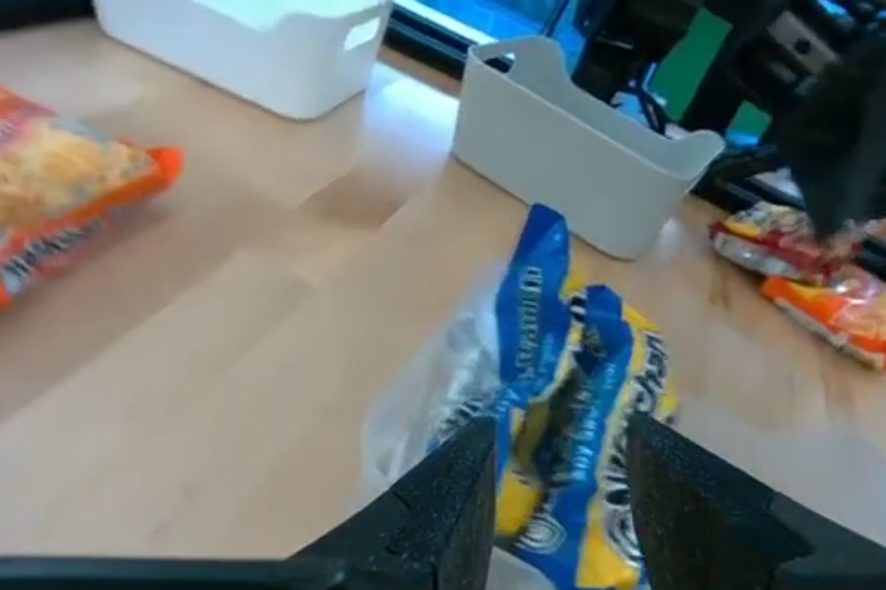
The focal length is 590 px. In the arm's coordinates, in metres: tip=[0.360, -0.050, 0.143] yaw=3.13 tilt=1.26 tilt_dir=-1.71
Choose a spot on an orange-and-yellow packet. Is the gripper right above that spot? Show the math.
Orange-and-yellow packet: pixel (854, 311)
Spot straight below the gripper: below the picture
Error right in the picture ≈ 0.320 m
Error up in the picture ≈ 0.299 m
Picture right, in the arm's axes = (cos(yaw), sin(yaw)) = (cos(3.13), sin(3.13)) = (-1.000, 0.012)
Picture up, in the arm's axes = (-sin(yaw), cos(yaw)) = (-0.012, -1.000)
Move = error right * picture right + error up * picture up = 0.320 * (-1.000, 0.012) + 0.299 * (-0.012, -1.000) = (-0.324, -0.295) m
New position = tip + move = (0.360, -0.050) + (-0.324, -0.295) = (0.036, -0.345) m
Length of the move = sqrt((-0.324)^2 + (-0.295)^2) = 0.438 m
Lined up (within 0.02 m)? 0.438 >= 0.02, so no
